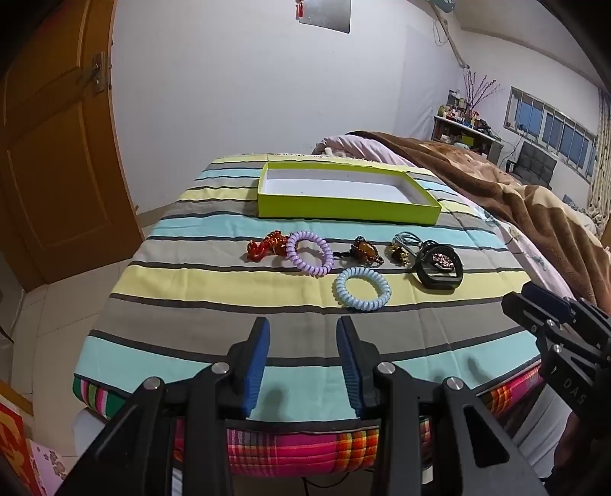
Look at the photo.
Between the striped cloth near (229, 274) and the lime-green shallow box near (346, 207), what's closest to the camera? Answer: striped cloth
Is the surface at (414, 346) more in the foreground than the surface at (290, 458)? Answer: No
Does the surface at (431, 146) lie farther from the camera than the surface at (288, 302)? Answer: Yes
